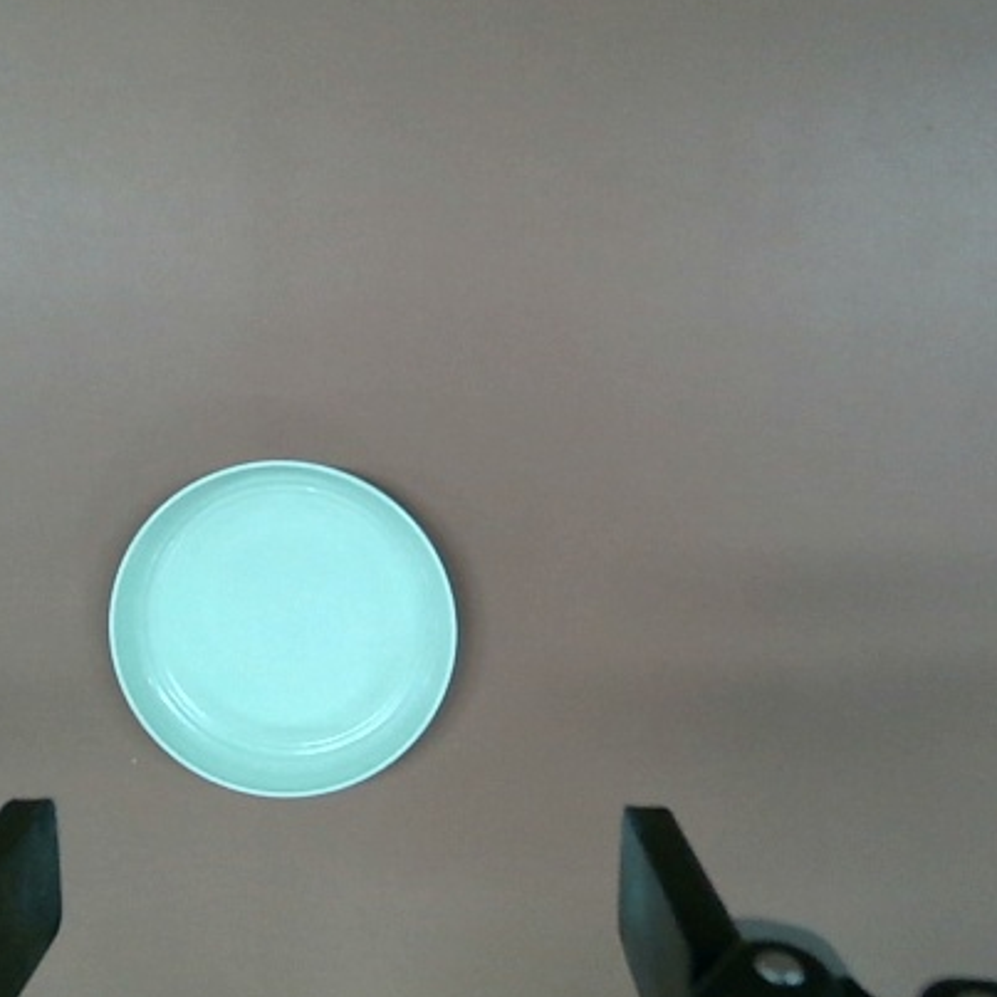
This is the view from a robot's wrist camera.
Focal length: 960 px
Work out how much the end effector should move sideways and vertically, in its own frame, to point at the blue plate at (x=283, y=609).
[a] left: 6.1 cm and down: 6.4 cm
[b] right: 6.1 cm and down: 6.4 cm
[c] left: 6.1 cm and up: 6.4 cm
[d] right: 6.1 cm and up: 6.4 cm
a
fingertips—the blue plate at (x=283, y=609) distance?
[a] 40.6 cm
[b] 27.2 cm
a
